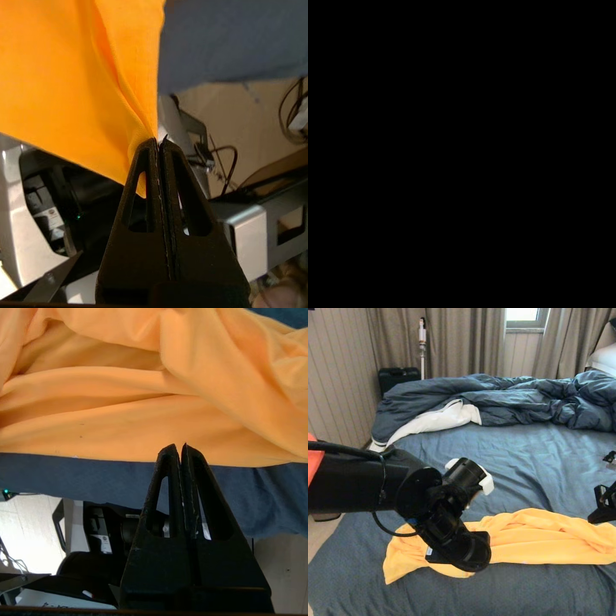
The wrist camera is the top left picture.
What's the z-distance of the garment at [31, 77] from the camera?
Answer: 15.2cm
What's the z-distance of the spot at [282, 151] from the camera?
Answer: 114.6cm
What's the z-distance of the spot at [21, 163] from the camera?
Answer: 52.8cm
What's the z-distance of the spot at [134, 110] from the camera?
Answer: 13.3cm
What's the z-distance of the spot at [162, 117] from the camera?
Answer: 62.4cm
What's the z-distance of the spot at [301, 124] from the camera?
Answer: 107.7cm
